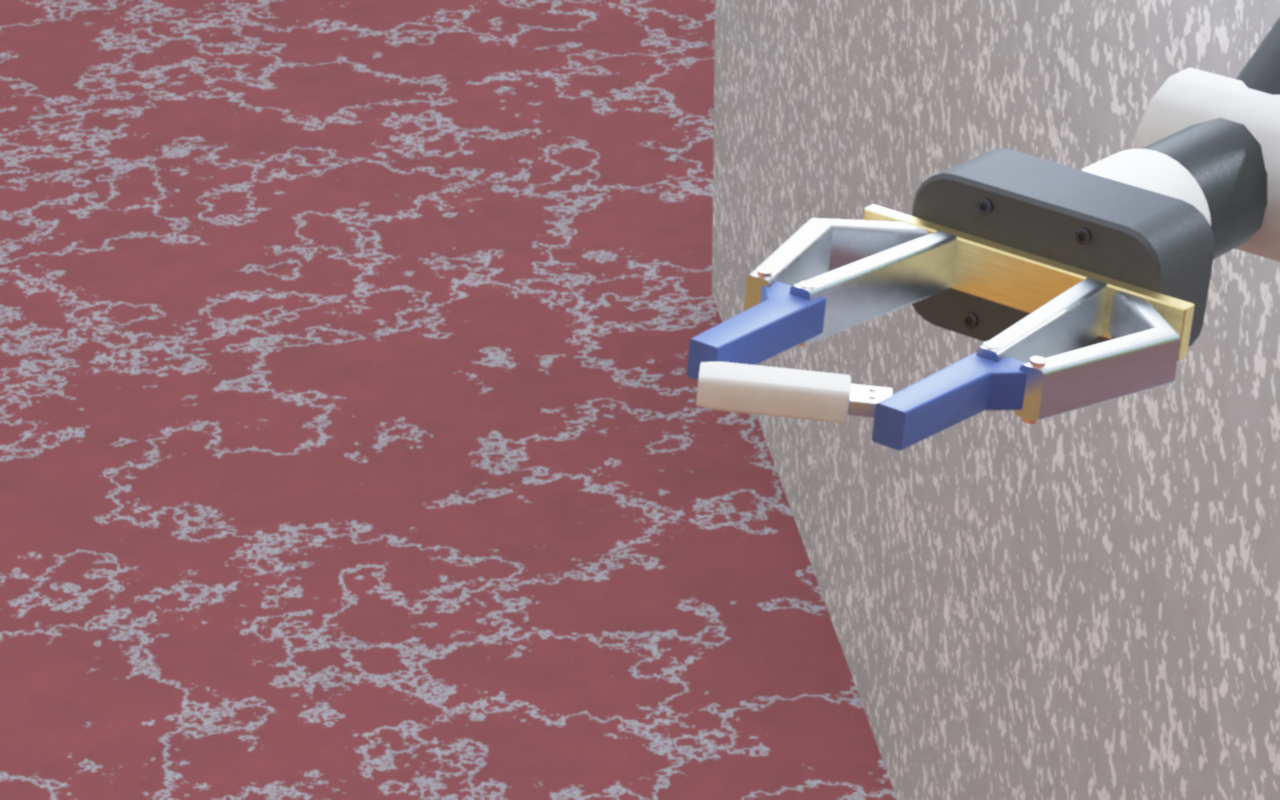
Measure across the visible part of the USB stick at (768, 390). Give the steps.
Actual size ≈ 4.9 cm
Endpoints: (698, 383), (877, 402)
Size in the image = √((877 − 698)² + (402 − 383)²) = 180 px
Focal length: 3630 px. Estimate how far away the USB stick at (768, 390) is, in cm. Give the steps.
Depth = focal length × actual size ÷ size in the image = 3630 × 4.9 ÷ 180 = 98.8 cm
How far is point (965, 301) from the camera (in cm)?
111.2
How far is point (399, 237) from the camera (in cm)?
341.0
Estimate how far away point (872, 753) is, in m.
2.546
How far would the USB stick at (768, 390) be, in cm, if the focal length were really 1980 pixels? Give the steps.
Depth = focal length × actual size ÷ size in the image = 1980 × 4.9 ÷ 180 = 53.9 cm
